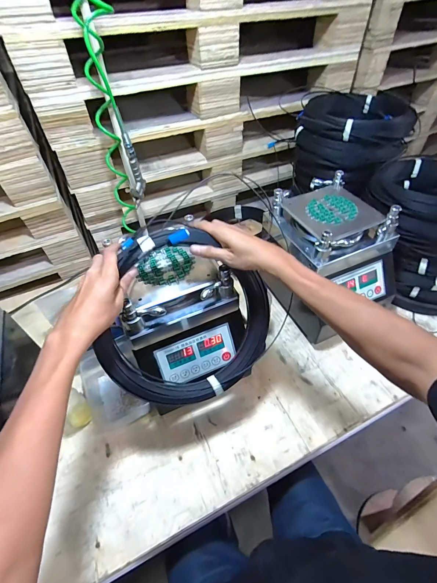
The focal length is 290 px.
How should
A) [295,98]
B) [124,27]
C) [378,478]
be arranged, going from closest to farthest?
[124,27], [295,98], [378,478]

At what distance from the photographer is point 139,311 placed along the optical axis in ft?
1.54

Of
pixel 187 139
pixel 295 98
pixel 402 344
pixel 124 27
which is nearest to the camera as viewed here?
pixel 402 344

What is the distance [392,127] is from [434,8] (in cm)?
79.2

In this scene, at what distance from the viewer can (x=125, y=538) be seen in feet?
1.63

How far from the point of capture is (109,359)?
0.46 meters

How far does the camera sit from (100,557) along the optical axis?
48.0 centimetres

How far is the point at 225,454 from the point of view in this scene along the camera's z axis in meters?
0.58

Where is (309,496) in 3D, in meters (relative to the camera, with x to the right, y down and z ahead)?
(0.194, 0.436, 0.608)

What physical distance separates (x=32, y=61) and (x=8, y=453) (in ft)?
2.62

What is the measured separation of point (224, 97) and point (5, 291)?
95.6cm

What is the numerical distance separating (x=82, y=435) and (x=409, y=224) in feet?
2.85

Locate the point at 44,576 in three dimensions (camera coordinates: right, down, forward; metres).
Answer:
(-0.288, 0.471, 0.471)

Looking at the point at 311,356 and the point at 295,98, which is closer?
the point at 311,356

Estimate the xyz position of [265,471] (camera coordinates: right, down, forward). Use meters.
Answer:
(0.091, 0.348, 0.553)

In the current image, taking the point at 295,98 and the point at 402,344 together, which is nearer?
the point at 402,344

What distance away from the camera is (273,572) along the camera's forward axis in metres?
0.41

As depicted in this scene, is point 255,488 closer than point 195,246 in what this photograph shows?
No

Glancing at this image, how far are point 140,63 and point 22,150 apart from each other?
1.789 ft

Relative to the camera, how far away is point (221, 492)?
536 mm

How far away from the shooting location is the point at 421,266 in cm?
71.0

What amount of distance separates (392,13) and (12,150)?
1.19 metres

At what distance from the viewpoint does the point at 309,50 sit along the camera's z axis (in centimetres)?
96.4
